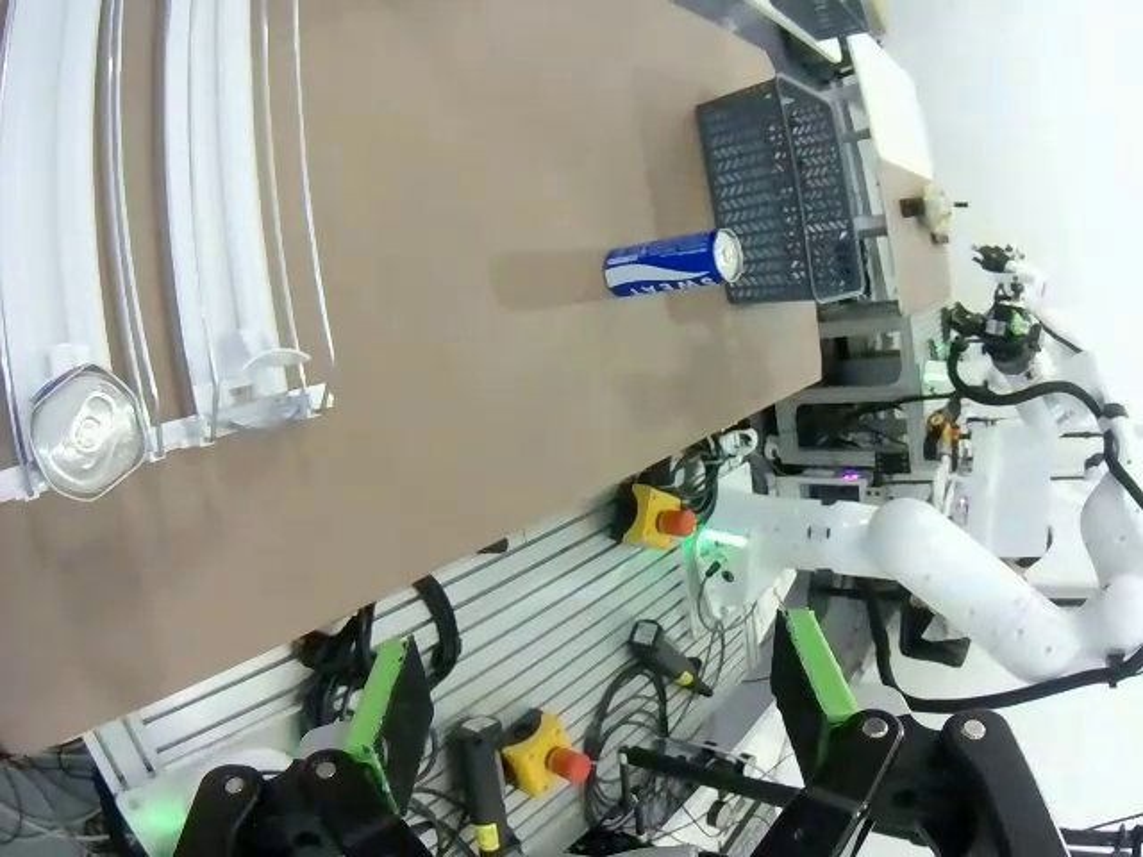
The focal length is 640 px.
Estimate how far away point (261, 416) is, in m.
0.375
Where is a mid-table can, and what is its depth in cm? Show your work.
Location: (672, 266)
Endpoints: (669, 239), (677, 290)
Span in the image = √((677 - 669)² + (290 - 239)²) = 52 px
Actual span ≈ 5.0 cm
Distance = focal length · actual span / span in the image = 640 · 5.0 / 52 = 61.5 cm
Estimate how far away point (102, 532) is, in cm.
30.9
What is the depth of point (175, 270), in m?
0.331
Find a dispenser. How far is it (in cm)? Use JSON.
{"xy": [215, 215], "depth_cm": 34.7}
